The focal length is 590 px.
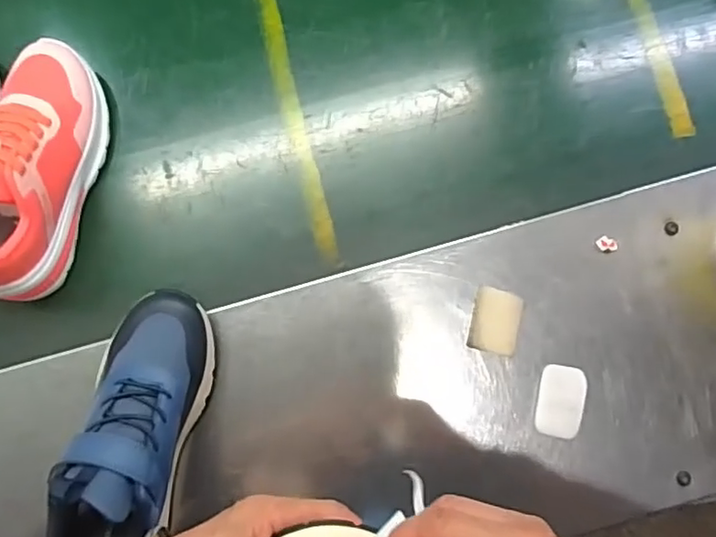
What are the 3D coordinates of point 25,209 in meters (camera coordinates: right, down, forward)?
(-0.258, -0.046, 0.453)

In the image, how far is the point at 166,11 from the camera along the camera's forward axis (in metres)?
0.560

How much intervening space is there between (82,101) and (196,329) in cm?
22.7

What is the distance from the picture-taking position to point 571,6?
55.7cm

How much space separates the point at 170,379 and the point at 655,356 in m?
0.405

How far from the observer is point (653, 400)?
19.97 inches

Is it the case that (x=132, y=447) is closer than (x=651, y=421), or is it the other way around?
(x=132, y=447)

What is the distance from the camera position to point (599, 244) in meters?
0.515

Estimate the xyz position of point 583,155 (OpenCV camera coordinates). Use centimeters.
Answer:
(20.7, -10.4, 54.3)

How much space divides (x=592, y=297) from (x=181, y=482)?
0.391 m

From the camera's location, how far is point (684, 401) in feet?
1.664

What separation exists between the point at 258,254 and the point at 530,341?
0.255 meters

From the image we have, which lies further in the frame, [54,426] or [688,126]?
[688,126]

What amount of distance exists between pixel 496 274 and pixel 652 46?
274 mm

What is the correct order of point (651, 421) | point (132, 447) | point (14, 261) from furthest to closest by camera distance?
point (651, 421) > point (14, 261) > point (132, 447)

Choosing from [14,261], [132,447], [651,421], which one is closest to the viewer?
[132,447]

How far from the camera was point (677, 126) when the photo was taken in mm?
553

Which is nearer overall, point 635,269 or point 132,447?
point 132,447

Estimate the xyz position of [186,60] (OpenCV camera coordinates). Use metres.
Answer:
(-0.162, -0.196, 0.555)

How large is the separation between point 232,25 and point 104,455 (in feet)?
1.307

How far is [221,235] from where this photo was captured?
54.6cm

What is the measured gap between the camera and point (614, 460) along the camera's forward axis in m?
0.503

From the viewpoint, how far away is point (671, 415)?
1.665 feet
